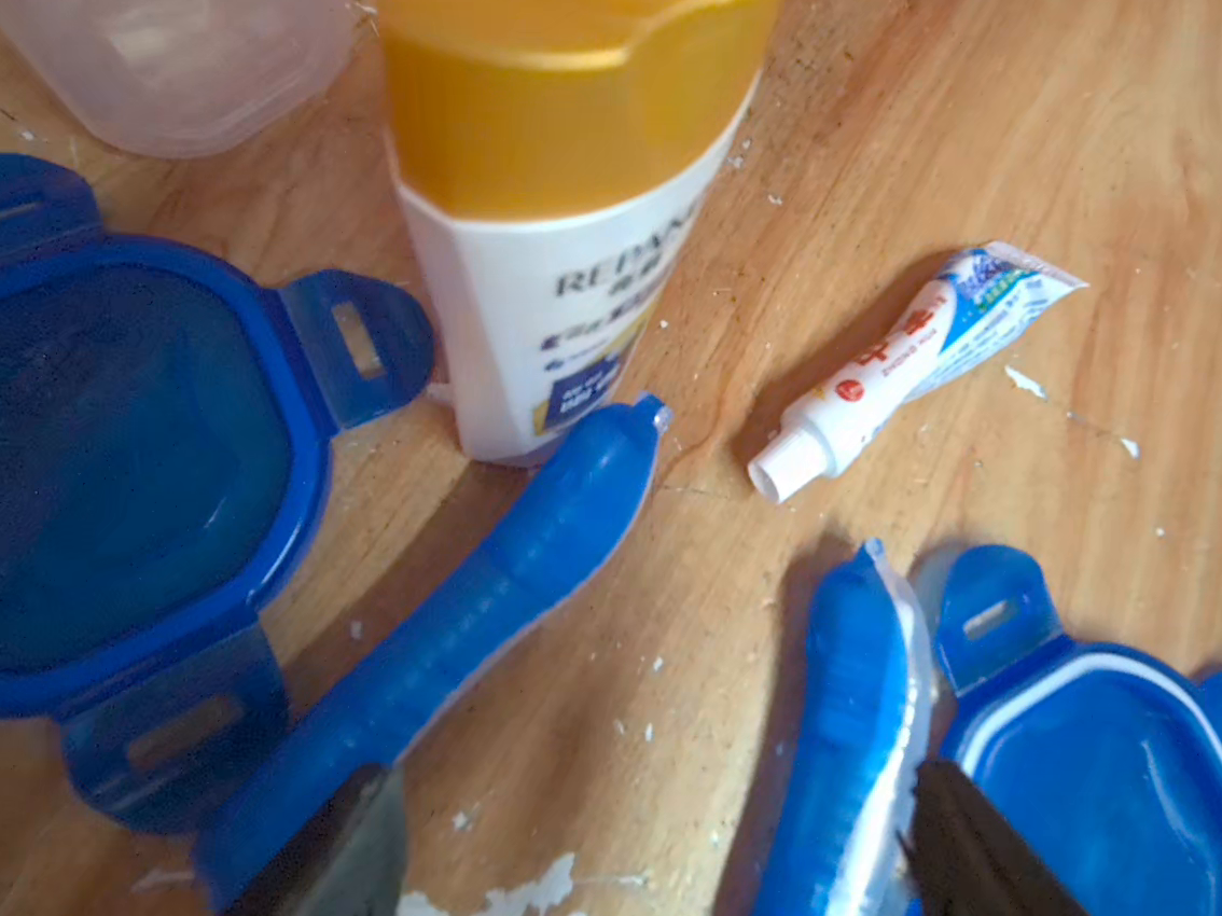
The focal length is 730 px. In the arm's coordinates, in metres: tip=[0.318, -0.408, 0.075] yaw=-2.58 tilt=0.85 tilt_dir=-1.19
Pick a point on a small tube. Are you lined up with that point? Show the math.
Small tube: pixel (995, 288)
Where the gripper would land, going straight down: (602, 756)
Offset right in the picture ~ 0.095 m
Offset up in the picture ~ 0.100 m
Picture right, in the arm's axes = (cos(yaw), sin(yaw)) = (cos(-2.58), sin(-2.58)) = (-0.846, -0.533)
Picture up, in the arm's axes = (-sin(yaw), cos(yaw)) = (0.533, -0.846)
Move = offset right * picture right + offset up * picture up = 0.095 * (-0.846, -0.533) + 0.100 * (0.533, -0.846) = (-0.027, -0.135) m
New position = tip + move = (0.318, -0.408) + (-0.027, -0.135) = (0.291, -0.543) m
Length of the move = sqrt((-0.027)**2 + (-0.135)**2) = 0.138 m
Lined up (within 0.02 m)? 0.138 >= 0.02, so no
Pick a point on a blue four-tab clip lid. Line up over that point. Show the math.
Blue four-tab clip lid: pixel (32, 522)
Where the gripper would land, going straight down: (602, 756)
Offset right in the picture ~ -0.106 m
Offset up in the picture ~ 0.038 m
Picture right, in the arm's axes = (cos(yaw), sin(yaw)) = (cos(-2.58), sin(-2.58)) = (-0.846, -0.533)
Picture up, in the arm's axes = (-sin(yaw), cos(yaw)) = (0.533, -0.846)
Move = offset right * picture right + offset up * picture up = -0.106 * (-0.846, -0.533) + 0.038 * (0.533, -0.846) = (0.110, 0.024) m
New position = tip + move = (0.318, -0.408) + (0.110, 0.024) = (0.428, -0.384) m
Length of the move = sqrt(0.110**2 + 0.024**2) = 0.113 m
Already lined up (within 0.02 m)? 0.113 >= 0.02, so no
